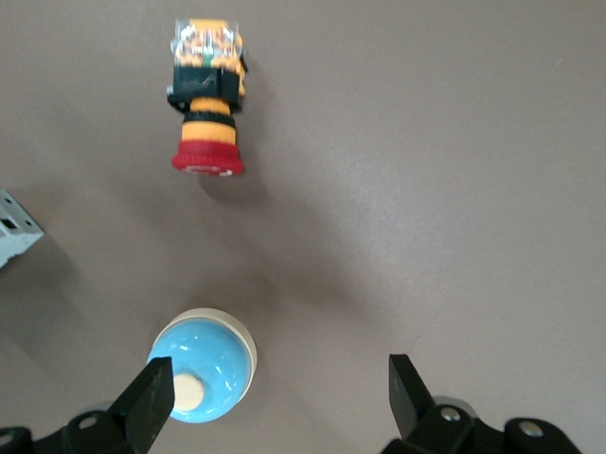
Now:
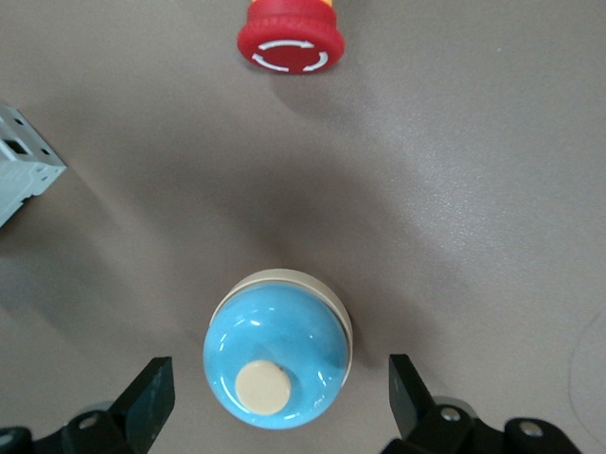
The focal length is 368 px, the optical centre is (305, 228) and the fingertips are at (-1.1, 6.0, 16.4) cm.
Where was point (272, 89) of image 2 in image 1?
[198, 184]
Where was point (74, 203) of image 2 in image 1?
[49, 260]
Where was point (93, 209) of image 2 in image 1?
[64, 264]
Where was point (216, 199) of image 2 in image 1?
[158, 258]
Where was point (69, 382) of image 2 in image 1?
[39, 397]
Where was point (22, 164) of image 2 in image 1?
[13, 236]
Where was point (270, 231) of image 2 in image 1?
[197, 280]
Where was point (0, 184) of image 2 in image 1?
out of view
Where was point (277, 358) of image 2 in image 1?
[196, 372]
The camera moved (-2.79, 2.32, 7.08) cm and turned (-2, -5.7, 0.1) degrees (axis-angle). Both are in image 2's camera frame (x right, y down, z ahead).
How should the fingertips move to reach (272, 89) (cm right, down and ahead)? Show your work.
Same point in image 1: (198, 184)
Lens distortion: small
Corrected for the turn = (198, 184) rotated by (2, 5.7, -0.1) degrees = (236, 172)
Shift in y = 172 − 89 = 83 px
Pixels from centre = 172 − 228 = -56 px
Depth = (focal length × move down − pixels from centre × move ahead) / shift = (368 × 2.32 − (-56) × 7.08) / 83 = (853.76 − (-396.48)) / 83 = 1250.24 / 83 = 15.1 cm
Right of the camera = (x − centre x) × depth / focal length = (272 − 305) × 15.1 / 368 = -1.4 cm
Down from the camera = (y − centre y) × depth / focal length = (89 − 228) × 15.1 / 368 = -5.7 cm
Offset = (right, down, depth) − fingertips = (-1.4, -5.7, 15.1) − (-1.1, 6.0, 16.4) = (-0.3, -11.7, -1.3) cm
Between the fingers? no
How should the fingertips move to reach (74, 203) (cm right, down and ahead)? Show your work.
Same point in image 1: (49, 260)
Lens distortion: small
Corrected for the turn = (49, 260) rotated by (2, 5.7, -0.1) degrees = (101, 246)
Shift in y = 246 − 203 = 43 px
Pixels from centre = 246 − 228 = 18 px
Depth = (focal length × move down − pixels from centre × move ahead) / shift = (368 × 2.32 − 18 × 7.08) / 43 = (853.76 − 127.44) / 43 = 726.32 / 43 = 16.9 cm
Right of the camera = (x − centre x) × depth / focal length = (74 − 305) × 16.9 / 368 = -10.6 cm
Down from the camera = (y − centre y) × depth / focal length = (203 − 228) × 16.9 / 368 = -1.1 cm
Offset = (right, down, depth) − fingertips = (-10.6, -1.1, 16.9) − (-1.1, 6.0, 16.4) = (-9.5, -7.1, 0.5) cm
Between the fingers? no
